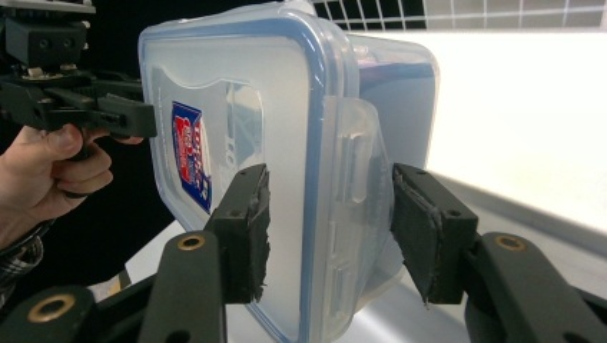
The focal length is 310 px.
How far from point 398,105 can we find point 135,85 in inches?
9.27

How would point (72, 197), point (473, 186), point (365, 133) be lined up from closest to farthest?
point (365, 133)
point (473, 186)
point (72, 197)

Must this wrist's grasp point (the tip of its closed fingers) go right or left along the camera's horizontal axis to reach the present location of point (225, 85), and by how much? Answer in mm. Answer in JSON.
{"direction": "left", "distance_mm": 43}

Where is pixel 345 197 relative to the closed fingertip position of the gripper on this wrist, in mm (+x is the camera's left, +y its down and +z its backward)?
(-4, 2, 18)

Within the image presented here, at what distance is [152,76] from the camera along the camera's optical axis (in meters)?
0.22

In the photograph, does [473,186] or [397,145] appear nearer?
[397,145]

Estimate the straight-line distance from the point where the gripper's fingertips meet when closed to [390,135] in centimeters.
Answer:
3.1

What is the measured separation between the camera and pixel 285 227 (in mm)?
103

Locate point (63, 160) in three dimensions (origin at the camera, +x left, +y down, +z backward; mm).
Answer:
(211, -9, -272)

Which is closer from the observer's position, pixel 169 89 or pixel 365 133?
pixel 365 133

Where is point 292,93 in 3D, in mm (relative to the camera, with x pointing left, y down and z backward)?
(3, -22, -90)

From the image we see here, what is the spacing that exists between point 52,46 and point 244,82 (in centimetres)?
22.1

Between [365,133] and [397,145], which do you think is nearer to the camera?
[365,133]

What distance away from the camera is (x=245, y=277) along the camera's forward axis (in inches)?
2.77

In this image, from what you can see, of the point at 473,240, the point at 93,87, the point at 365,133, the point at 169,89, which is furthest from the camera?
the point at 93,87

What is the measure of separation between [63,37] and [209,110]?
17.7cm

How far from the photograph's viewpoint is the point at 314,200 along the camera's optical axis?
3.55 inches

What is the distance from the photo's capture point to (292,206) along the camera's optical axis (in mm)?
98

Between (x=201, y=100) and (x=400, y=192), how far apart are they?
0.12m

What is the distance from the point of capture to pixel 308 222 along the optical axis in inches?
3.67

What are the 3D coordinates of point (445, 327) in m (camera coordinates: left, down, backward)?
(-0.133, 0.146, -0.288)

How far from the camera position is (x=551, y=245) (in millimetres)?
131

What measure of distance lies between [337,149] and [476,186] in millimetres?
95

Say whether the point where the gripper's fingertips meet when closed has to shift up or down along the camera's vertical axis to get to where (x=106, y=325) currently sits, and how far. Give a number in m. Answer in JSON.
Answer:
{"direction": "down", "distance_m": 0.022}

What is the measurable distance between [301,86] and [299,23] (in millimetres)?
16

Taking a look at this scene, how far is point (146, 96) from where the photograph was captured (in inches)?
9.50

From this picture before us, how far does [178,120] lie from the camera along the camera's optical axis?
202 mm
